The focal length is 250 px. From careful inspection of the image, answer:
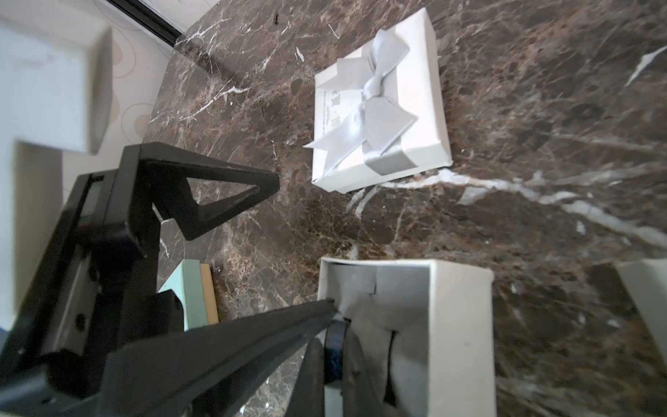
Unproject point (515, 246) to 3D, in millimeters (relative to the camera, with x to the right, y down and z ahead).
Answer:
(81, 16, 110)

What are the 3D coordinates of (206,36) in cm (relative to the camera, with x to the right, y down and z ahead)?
(-22.6, -28.6, 43.9)

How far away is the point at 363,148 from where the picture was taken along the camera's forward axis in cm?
12.5

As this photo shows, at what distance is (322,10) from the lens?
24.4 centimetres

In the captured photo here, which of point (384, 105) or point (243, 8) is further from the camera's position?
point (243, 8)

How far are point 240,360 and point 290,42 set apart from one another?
28.2 cm

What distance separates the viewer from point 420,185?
142 millimetres

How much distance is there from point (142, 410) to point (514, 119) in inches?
6.97

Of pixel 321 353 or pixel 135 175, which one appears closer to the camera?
pixel 321 353

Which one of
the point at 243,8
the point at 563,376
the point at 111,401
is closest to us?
the point at 111,401

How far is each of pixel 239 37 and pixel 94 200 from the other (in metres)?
0.327

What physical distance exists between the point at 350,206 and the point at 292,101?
0.130 metres

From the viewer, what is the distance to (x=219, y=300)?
0.232 m

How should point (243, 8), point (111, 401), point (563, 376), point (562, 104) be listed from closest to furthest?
point (111, 401) < point (563, 376) < point (562, 104) < point (243, 8)

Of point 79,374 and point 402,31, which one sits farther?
point 402,31

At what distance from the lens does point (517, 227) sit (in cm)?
11.1

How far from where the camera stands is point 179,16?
0.555 meters

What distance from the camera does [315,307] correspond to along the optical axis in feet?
0.356

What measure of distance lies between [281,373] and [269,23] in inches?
13.76

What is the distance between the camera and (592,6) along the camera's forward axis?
0.374ft

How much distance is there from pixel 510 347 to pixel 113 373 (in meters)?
0.140

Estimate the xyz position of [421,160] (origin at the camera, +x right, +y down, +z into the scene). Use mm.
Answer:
(43, -22, 121)

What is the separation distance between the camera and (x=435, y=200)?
135 mm
